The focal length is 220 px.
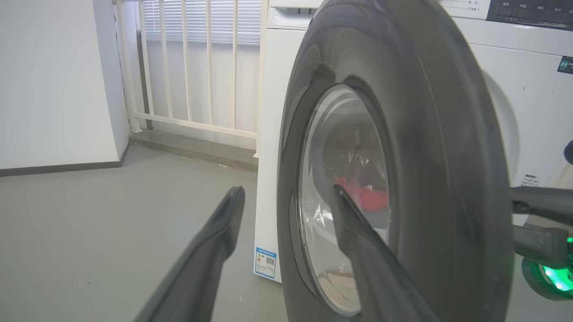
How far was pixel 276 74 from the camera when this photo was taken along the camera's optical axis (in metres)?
0.47

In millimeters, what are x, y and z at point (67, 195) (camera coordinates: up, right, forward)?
(-119, -1135, 1070)

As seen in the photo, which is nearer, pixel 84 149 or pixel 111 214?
pixel 111 214

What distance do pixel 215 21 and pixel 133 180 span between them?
1052 mm

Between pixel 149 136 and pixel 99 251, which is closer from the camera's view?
pixel 99 251

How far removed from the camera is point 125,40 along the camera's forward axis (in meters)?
1.42

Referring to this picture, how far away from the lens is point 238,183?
1.35m

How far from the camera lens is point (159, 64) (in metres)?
1.45

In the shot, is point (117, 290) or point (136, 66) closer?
point (117, 290)

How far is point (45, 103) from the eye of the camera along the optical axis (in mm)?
1141

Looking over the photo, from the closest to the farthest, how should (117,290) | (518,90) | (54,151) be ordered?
(518,90) → (117,290) → (54,151)

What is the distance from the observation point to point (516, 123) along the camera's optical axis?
14.67 inches

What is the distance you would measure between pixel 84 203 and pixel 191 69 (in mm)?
976

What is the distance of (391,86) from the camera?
129 mm

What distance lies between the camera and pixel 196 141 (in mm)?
1737

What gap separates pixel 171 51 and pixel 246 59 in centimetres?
53.5

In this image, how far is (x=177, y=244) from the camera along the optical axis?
835mm

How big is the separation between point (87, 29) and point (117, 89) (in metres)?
0.41

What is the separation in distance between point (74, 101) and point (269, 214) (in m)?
1.42

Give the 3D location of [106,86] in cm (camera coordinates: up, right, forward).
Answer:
(51.5, -108.5, 125.9)

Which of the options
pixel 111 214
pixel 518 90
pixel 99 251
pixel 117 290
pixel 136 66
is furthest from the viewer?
pixel 136 66

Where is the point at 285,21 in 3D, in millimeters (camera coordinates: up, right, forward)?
(307, -4, 434)

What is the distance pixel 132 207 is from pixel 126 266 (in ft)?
1.32
